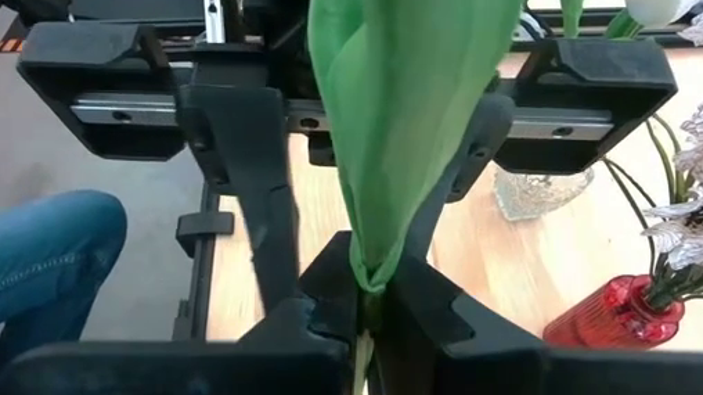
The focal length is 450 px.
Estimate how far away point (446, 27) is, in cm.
6.5
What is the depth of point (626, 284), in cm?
32.4
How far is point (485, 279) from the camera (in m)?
0.450
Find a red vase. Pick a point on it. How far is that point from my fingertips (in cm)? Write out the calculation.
Where the fingertips would meet: at (367, 246), depth ≈ 10.9 cm
Red vase: at (612, 320), depth ≈ 32.6 cm
Forward = object depth - fingertip depth = 32.6 - 10.9 = 21.7 cm
Right of the fingertips ≈ 20.1 cm
Down from the fingertips ≈ 9.2 cm
Straight-line distance = √(forward² + right² + down²) = √(21.7² + 20.1² + 9.2²) = 31.0 cm
